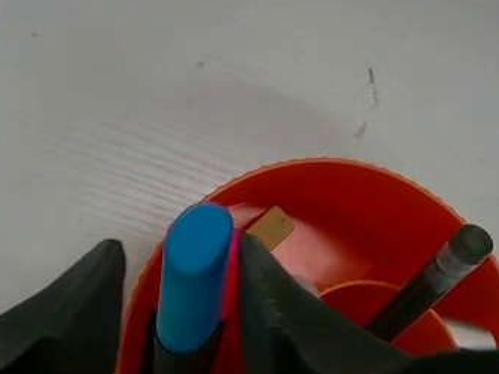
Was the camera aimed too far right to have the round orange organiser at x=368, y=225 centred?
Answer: no
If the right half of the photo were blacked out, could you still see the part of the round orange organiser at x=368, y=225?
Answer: no
